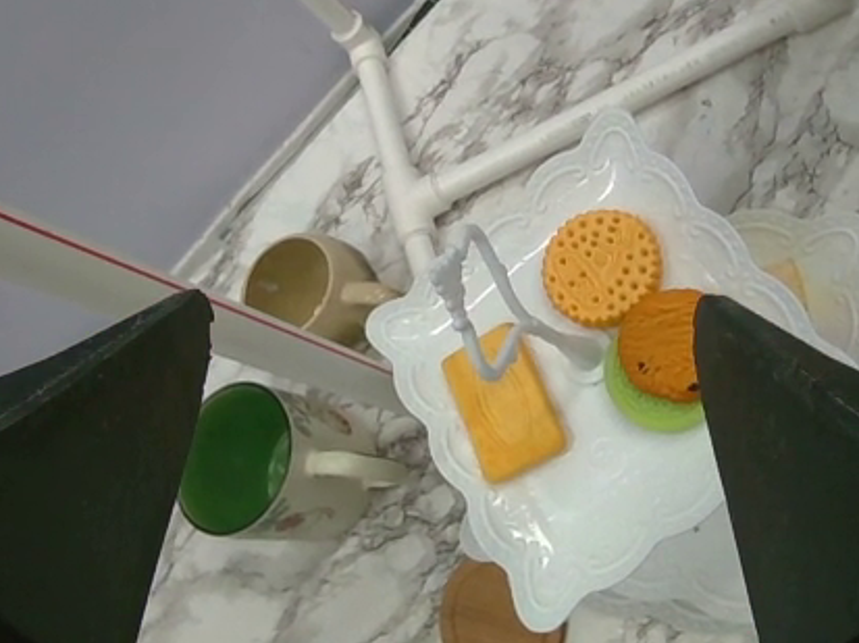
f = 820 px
Would moving the gripper left take it away from the round brown cookie at pixel x=602, y=259?
A. Yes
B. No
A.
Straight-line distance from the fingertips of the gripper to the yellow rectangular biscuit at pixel x=510, y=417: greater than 70 mm?
A. No
B. Yes
B.
with the round brown cookie at pixel x=602, y=259 as reference, is the yellow rectangular biscuit at pixel x=510, y=417 up or down in the image
A. down
B. up
A.
